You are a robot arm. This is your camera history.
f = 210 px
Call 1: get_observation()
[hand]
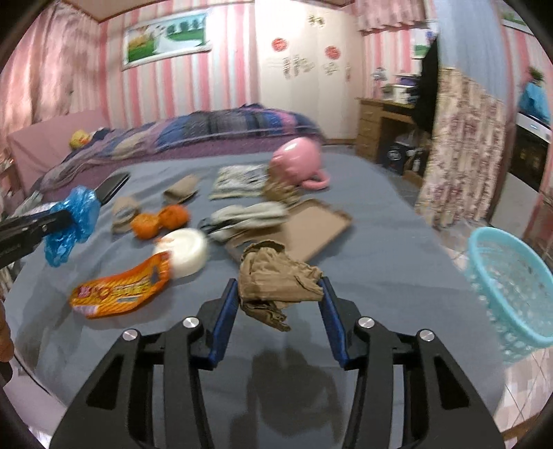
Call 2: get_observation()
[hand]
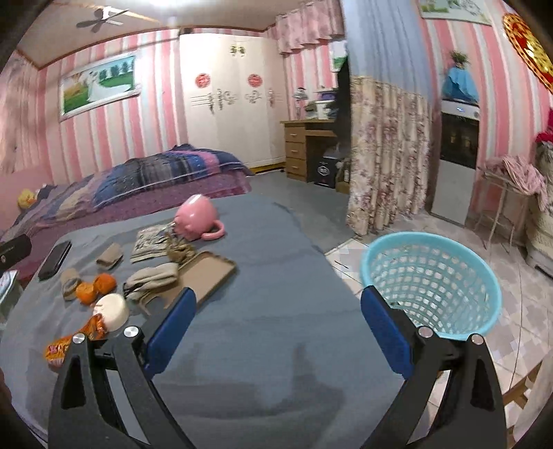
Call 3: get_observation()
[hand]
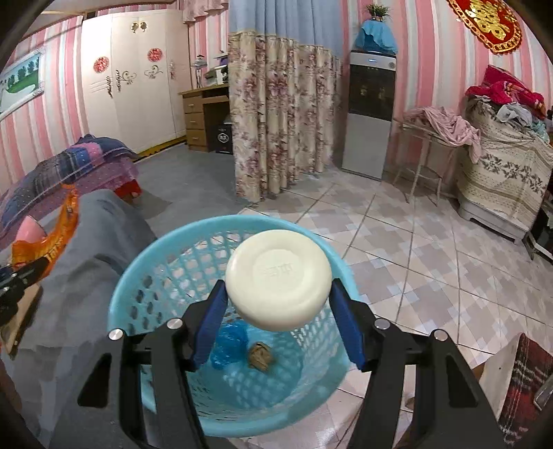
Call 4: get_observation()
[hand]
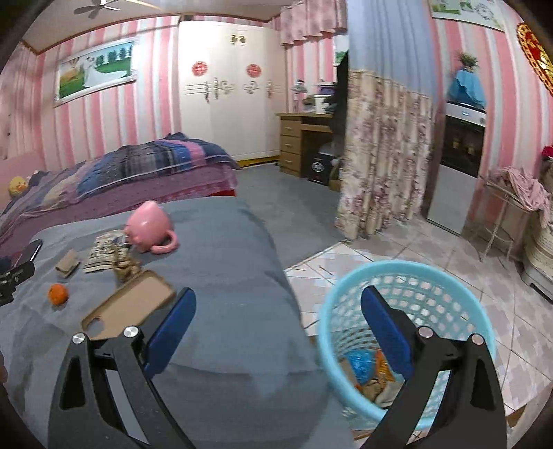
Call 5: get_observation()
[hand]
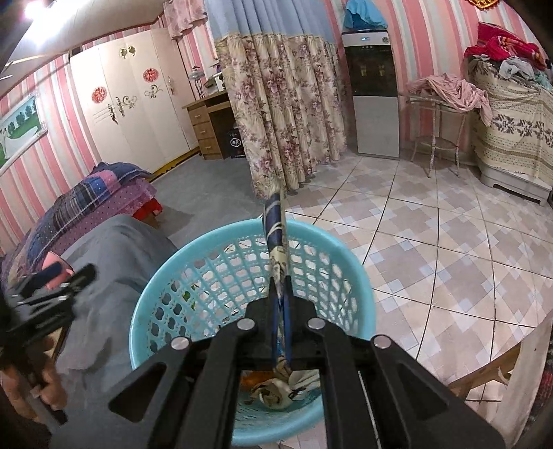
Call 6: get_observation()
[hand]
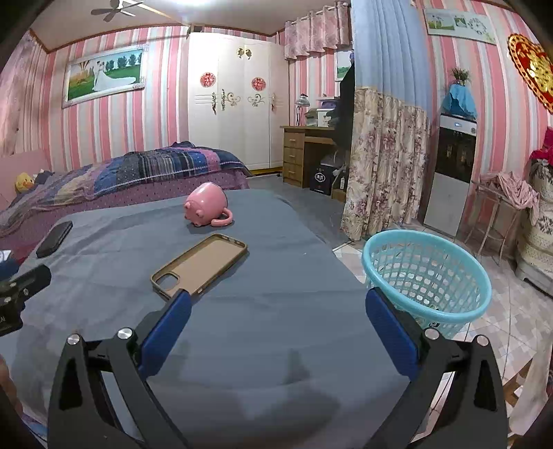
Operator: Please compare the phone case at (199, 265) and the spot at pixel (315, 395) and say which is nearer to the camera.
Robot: The spot at pixel (315, 395).
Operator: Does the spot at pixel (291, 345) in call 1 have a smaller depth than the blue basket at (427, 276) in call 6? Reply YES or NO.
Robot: YES.
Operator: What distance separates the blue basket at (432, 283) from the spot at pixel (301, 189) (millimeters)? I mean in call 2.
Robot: 1977 mm.
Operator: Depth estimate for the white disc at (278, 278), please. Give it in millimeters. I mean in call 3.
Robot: 107 mm.
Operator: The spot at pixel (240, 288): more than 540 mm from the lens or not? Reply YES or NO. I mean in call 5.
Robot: NO.
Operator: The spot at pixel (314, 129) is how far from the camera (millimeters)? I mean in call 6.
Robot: 2125 mm.
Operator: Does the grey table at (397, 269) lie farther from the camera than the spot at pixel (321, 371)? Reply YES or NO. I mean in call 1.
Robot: YES.
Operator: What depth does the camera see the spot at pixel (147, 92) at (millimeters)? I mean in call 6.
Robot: 2153 mm.
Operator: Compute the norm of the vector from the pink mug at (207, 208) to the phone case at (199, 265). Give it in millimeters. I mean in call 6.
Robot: 139 mm.
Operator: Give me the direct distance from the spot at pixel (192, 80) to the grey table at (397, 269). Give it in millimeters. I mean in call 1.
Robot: 3242 mm.
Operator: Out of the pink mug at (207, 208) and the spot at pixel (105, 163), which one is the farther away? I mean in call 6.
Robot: The spot at pixel (105, 163).
